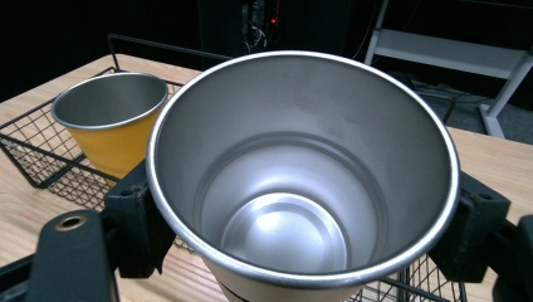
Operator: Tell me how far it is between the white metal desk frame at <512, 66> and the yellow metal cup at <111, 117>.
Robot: 184.5 cm
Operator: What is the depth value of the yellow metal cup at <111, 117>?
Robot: 25.9 cm
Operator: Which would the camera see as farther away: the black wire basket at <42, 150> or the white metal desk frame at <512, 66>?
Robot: The white metal desk frame
